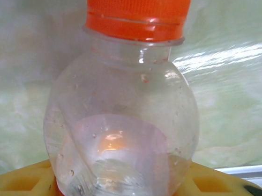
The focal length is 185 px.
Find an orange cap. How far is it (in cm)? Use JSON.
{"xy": [138, 9], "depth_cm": 9.2}
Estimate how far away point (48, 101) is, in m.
0.138
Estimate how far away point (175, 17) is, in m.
0.098
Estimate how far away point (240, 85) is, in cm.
12.1
